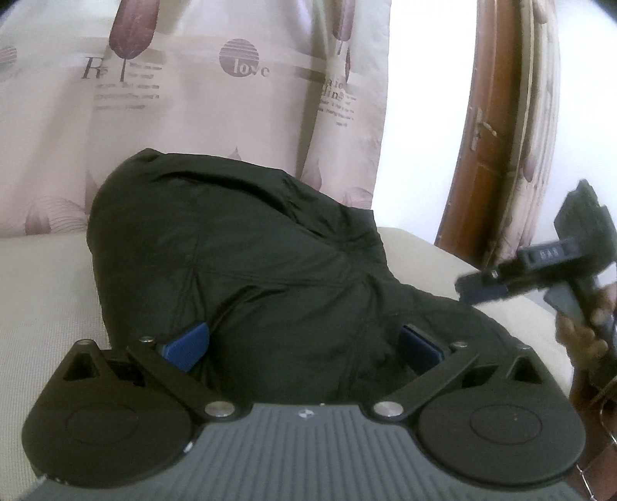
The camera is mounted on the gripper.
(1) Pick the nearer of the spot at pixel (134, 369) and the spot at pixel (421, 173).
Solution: spot at pixel (134, 369)
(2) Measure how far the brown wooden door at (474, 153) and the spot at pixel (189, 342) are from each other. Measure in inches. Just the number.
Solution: 48.0
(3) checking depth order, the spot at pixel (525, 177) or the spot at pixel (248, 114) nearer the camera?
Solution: spot at pixel (248, 114)
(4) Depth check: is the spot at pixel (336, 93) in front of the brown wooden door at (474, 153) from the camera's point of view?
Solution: yes
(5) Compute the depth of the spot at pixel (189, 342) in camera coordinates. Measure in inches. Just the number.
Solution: 4.3
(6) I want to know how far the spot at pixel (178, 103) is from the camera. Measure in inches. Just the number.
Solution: 15.8
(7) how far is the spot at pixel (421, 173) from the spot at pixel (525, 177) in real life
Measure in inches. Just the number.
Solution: 27.9
